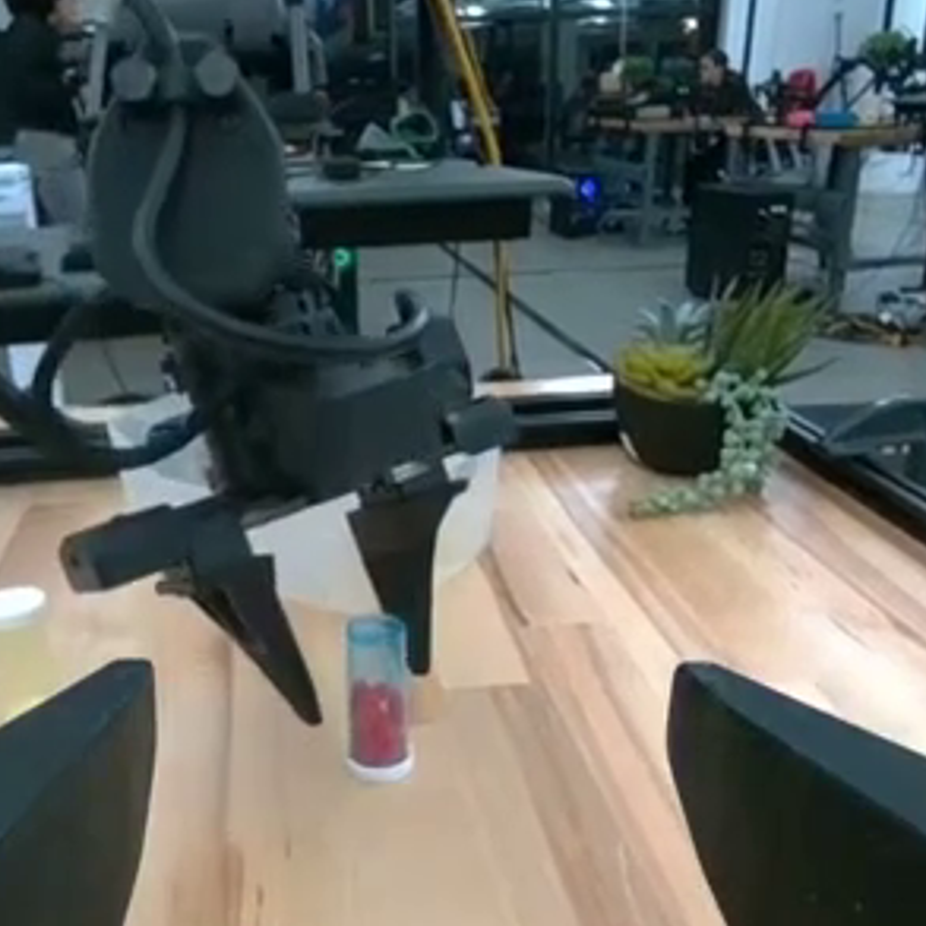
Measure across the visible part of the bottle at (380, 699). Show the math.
Actual size ≈ 6.7 cm
Endpoints: (380, 617), (380, 782)
Size in pixels = 782 − 617 = 165 px
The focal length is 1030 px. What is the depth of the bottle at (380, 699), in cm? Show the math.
Depth = focal length × actual size / size in pixels = 1030 × 6.7 / 165 = 41.8 cm
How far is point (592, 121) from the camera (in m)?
4.744
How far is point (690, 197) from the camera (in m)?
4.580
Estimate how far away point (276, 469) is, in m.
0.357
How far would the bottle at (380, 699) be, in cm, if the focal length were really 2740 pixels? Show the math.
Depth = focal length × actual size / size in pixels = 2740 × 6.7 / 165 = 111.3 cm
